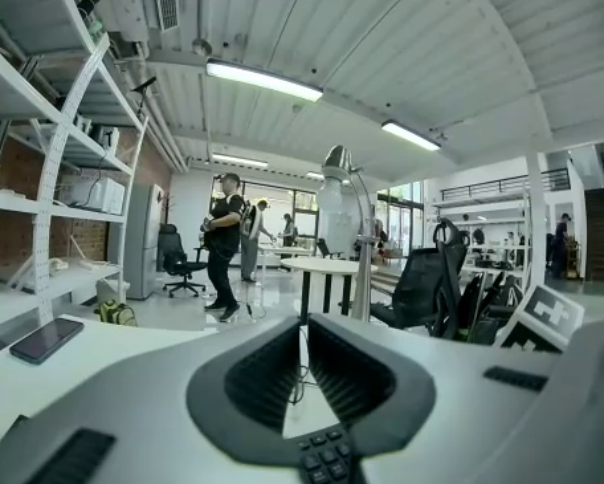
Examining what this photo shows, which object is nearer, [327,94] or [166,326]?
[166,326]

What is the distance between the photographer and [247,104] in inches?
102.01

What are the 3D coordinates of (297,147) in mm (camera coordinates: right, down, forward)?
(-109, -2073, 4105)

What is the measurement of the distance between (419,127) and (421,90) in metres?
0.967

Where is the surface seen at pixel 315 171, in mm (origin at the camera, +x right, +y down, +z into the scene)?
(342, -1730, 4717)

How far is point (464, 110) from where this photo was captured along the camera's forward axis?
2.054 meters

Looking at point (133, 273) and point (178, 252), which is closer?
point (133, 273)

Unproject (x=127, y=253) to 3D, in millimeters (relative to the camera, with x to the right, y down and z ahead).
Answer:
(-2177, 207, 2077)

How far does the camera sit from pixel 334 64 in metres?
1.731

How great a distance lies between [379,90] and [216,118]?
2.720 m

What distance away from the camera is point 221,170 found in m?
4.452

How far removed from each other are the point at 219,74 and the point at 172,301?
2.763m

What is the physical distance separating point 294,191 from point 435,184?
11.502 ft

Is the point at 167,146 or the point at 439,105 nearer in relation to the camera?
the point at 439,105

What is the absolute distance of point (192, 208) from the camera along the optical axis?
4.376 m

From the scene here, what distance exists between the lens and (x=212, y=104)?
2557mm

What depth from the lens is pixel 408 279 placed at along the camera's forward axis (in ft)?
4.190

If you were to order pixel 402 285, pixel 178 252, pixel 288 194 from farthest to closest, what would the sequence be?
pixel 288 194 → pixel 178 252 → pixel 402 285

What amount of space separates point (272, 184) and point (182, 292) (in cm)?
302.1

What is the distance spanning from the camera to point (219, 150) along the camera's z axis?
405.9 cm

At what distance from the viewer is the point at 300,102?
2.510 meters

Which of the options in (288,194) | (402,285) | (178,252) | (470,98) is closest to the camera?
(402,285)

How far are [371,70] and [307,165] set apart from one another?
9.342 ft
